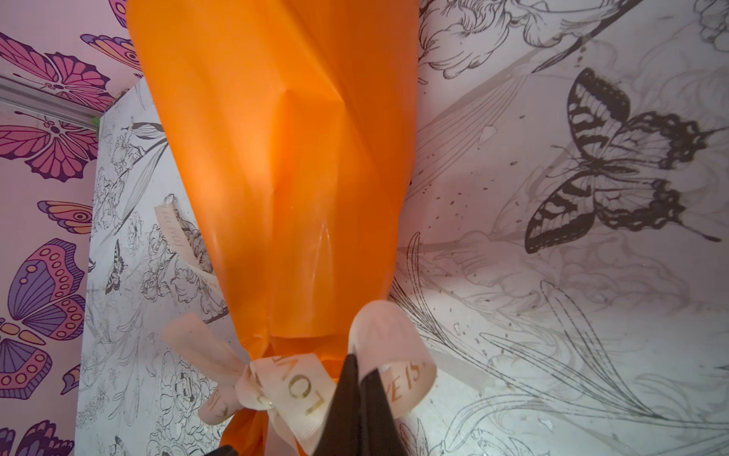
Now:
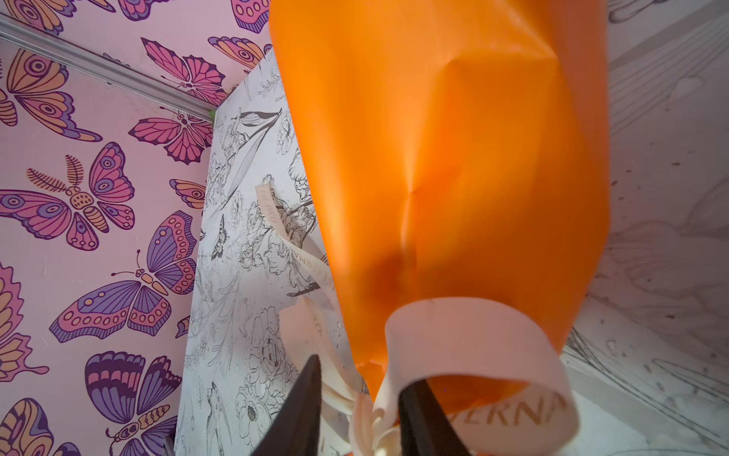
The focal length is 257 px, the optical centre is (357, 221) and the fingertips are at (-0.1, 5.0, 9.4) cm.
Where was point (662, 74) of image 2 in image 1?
[474, 121]
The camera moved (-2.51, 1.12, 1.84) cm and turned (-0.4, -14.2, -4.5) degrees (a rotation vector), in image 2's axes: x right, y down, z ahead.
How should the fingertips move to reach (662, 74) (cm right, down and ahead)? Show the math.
In image 1: (474, 121)
Lens distortion: small
Without the rotation = (474, 121) rotated by (0.4, 14.2, 4.5) degrees = (573, 116)
Parallax in x = 573 − 662 = -89 px
Pixels from centre = 573 − 357 = 216 px
Depth = (focal length × move right − pixels from centre × move ahead) / parallax = (257 × (-2.51) − 216 × 1.84) / (-89) = (-645.07 − 397.44) / (-89) = -1042.51 / (-89) = 11.7 cm
Right of the camera ≈ 13.9 cm
Down from the camera ≈ -6.3 cm
From the fingertips = (right, down, depth) − fingertips = (13.9, -6.3, 11.7) − (-0.1, 5.0, 9.4) = (14.0, -11.3, 2.3) cm
Would closing now pinch that exact spot? no
